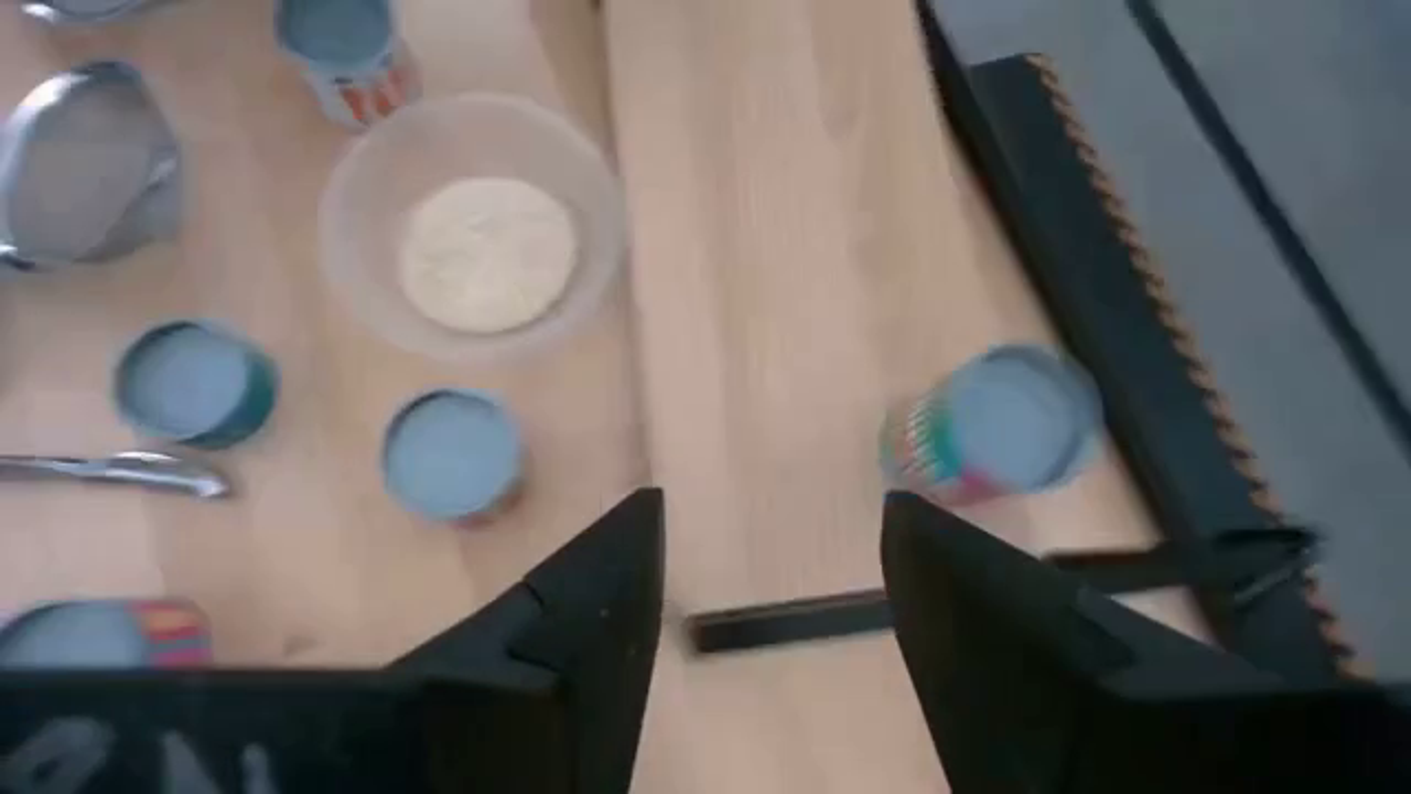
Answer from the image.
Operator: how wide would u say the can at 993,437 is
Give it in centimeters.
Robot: 5.7
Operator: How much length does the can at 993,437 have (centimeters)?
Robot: 10.2
